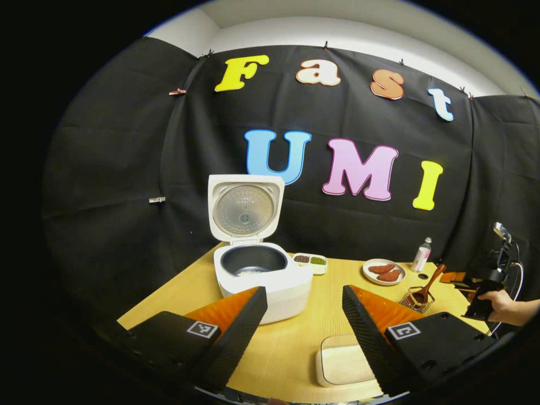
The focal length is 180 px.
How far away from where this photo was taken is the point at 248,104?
824mm

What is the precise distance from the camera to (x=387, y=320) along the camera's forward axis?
0.223 feet

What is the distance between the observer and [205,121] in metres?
0.89

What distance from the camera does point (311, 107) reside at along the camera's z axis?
2.507 feet

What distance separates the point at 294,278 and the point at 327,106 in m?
0.86

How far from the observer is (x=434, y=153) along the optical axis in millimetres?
618

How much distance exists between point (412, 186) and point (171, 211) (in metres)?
1.37

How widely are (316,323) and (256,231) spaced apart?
1.311ft

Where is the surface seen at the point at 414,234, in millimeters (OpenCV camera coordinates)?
(782, 204, 734)

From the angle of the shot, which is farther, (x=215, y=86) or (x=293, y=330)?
(x=215, y=86)

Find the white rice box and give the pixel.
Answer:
(343,367)

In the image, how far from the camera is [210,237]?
3.292 feet

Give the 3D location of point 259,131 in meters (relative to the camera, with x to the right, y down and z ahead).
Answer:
(-0.065, -0.403, 0.841)

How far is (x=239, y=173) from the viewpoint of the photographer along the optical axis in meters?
0.91

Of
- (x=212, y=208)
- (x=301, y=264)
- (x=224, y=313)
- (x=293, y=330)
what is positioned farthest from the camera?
(x=301, y=264)

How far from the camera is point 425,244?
0.57m

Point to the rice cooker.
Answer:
(260,273)

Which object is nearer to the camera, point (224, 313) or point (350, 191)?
point (224, 313)

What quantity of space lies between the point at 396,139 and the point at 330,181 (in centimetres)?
43.2
